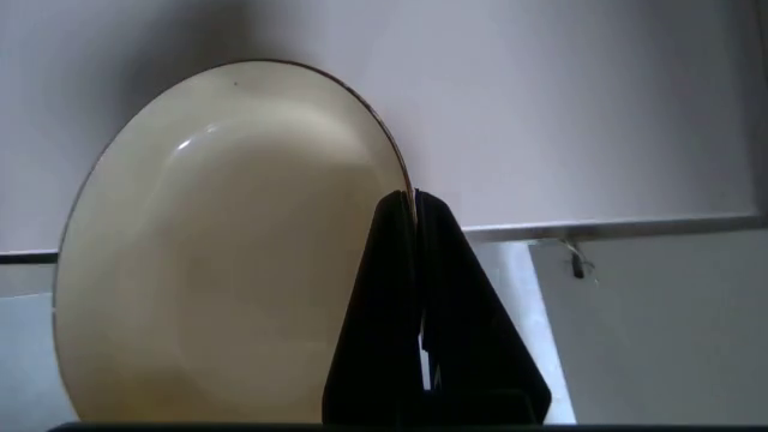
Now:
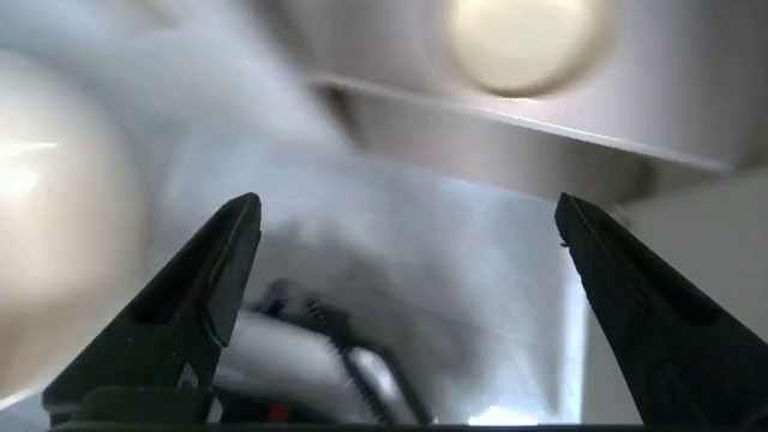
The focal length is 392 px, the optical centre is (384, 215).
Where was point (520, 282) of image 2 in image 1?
hidden
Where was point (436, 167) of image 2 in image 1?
hidden
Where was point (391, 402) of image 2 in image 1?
out of view
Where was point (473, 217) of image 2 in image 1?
hidden
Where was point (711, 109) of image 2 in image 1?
[693, 141]
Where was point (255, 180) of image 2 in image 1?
hidden
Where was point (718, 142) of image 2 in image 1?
[723, 191]
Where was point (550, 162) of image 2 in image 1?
hidden
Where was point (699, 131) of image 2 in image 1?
[689, 180]
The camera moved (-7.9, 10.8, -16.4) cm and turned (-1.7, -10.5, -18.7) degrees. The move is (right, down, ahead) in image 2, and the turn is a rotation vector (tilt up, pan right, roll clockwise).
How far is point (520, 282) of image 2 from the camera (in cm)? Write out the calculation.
In image 1: hidden, so can't triangulate
Depth ≈ 72.0 cm
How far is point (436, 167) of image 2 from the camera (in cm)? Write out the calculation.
In image 1: hidden, so can't triangulate
Depth ≈ 66.1 cm
